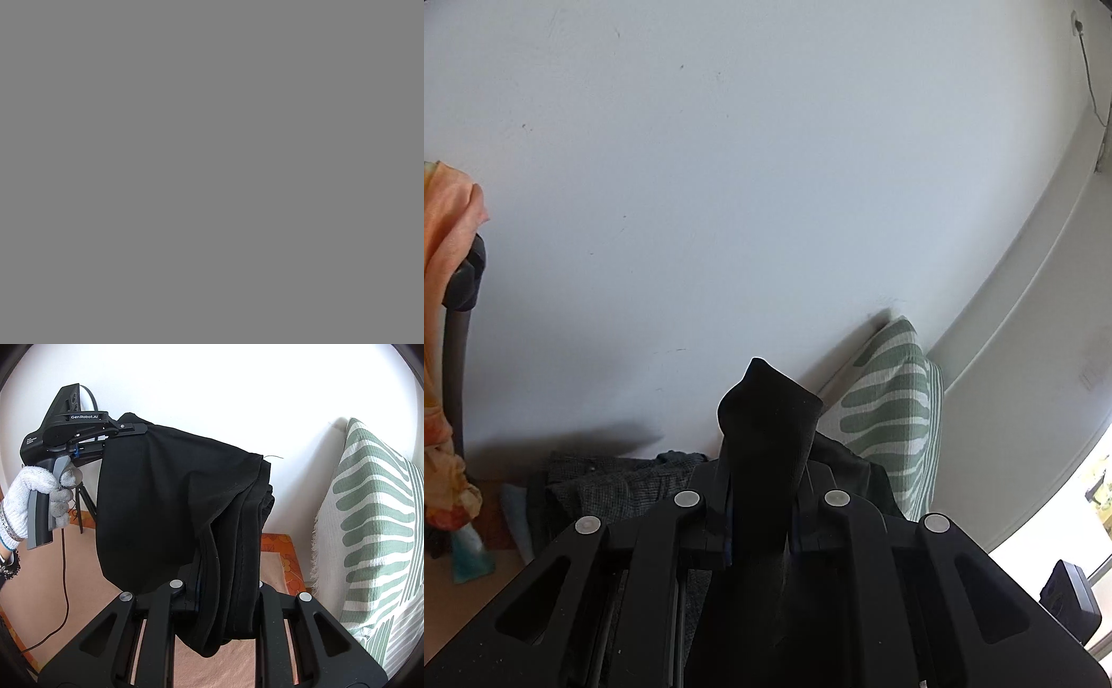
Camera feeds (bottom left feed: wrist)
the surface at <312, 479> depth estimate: 39 centimetres
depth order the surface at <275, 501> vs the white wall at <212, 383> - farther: The surface at <275, 501>
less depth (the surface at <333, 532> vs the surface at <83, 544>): The surface at <333, 532>
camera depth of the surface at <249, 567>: 8 centimetres
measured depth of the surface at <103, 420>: 13 centimetres
